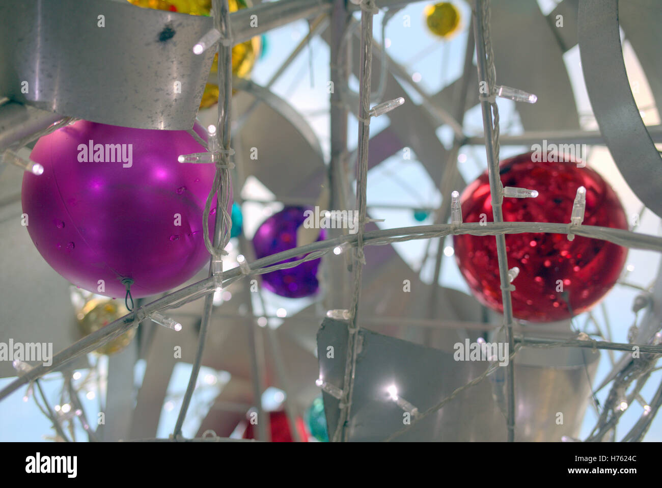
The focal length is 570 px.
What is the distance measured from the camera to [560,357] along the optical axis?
3.94 meters

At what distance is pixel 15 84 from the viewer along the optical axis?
1879 millimetres

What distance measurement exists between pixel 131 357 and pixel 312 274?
2041 millimetres

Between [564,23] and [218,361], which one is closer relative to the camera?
[564,23]

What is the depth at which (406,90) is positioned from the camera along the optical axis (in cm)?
549

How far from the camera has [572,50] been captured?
16.5 feet

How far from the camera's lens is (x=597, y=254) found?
9.34 feet

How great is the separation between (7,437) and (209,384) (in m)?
4.05

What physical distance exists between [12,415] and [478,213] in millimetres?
3439

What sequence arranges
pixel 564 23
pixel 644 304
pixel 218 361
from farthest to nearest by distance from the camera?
pixel 218 361 > pixel 564 23 > pixel 644 304

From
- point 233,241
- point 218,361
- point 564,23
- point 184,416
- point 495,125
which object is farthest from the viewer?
point 218,361

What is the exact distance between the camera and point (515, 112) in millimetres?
6340

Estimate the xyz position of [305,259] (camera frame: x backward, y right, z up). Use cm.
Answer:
(-217, -10, -6)

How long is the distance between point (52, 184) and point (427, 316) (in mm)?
3989

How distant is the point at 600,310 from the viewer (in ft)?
19.7

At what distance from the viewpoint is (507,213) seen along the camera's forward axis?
2.87m

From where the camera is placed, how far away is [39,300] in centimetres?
321

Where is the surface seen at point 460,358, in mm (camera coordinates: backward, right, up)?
(-2811, 633, -560)

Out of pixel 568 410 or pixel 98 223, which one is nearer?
pixel 98 223

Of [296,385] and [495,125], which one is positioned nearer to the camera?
[495,125]

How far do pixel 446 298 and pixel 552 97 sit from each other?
7.98 feet

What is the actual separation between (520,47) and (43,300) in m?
4.06

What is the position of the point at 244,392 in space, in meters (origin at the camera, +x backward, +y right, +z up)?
(-7.83, -1.18, -2.03)
